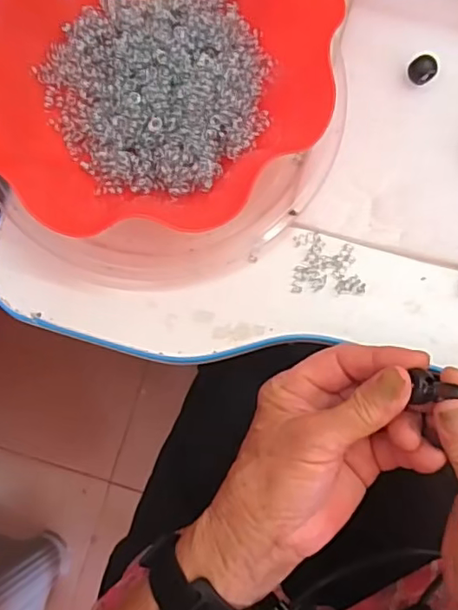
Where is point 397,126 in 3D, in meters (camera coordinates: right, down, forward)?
(0.108, -0.114, 0.366)

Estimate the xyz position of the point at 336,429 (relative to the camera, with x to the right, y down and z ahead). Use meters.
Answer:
(0.053, 0.062, 0.279)

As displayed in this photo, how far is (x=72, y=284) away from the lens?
366mm

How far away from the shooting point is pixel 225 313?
0.360 meters

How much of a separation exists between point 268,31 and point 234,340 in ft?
0.650

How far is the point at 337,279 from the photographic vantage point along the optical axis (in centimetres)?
35.8

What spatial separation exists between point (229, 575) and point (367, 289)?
0.184m

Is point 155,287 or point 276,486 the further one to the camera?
point 155,287

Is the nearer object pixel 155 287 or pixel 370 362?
pixel 370 362

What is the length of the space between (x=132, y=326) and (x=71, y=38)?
0.190 m

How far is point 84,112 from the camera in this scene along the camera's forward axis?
1.204ft

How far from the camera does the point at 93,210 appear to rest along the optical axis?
322mm

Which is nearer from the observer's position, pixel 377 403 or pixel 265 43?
pixel 377 403

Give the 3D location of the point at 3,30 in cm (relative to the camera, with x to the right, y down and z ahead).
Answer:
(-14.0, -17.0, 36.3)

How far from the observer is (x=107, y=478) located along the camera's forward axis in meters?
0.985

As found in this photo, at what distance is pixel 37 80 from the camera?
37.5cm

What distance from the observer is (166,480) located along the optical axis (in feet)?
1.586

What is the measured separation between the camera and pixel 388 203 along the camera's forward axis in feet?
1.190

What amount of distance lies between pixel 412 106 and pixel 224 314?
0.180 m

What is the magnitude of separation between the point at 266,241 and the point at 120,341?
112 millimetres

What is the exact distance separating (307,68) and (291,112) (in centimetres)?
2.7
